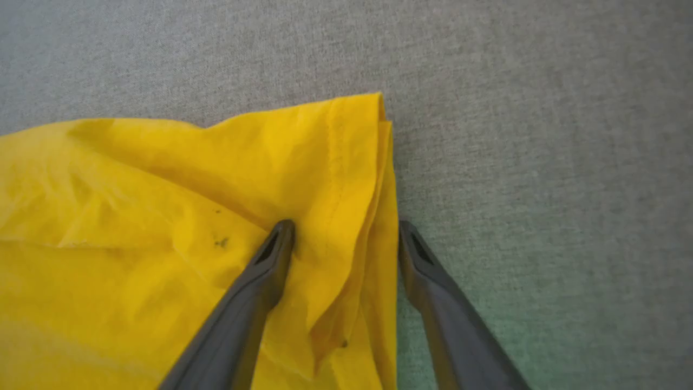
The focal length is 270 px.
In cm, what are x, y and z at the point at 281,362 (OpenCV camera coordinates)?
(-2.2, 5.8, 9.1)

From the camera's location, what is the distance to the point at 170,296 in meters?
0.103

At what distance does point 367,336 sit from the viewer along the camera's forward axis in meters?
0.092

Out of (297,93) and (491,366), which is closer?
(491,366)

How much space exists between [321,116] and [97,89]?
0.144 m

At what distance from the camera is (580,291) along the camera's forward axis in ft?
0.277

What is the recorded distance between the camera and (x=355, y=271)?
0.085 m

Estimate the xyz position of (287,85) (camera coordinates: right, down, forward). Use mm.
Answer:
(-25, -47, 117)

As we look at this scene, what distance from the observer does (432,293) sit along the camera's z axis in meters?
0.072

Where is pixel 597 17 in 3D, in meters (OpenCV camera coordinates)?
(0.098, -0.068, 0.097)

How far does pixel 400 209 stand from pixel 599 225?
0.065m

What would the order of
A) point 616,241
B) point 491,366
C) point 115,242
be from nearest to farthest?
point 491,366 → point 616,241 → point 115,242

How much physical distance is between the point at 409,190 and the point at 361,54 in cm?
6.1

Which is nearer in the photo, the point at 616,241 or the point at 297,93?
the point at 616,241

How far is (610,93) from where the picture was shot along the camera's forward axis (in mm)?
91

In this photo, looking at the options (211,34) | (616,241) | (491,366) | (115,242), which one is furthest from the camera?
(211,34)

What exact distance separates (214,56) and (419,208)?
12.1 cm

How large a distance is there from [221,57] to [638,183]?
17.6cm

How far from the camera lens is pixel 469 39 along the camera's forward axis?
104 mm

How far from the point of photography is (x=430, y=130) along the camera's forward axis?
10.1 cm

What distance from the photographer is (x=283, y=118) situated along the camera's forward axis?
97 mm

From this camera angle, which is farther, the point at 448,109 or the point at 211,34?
the point at 211,34

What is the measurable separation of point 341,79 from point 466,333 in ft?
0.327
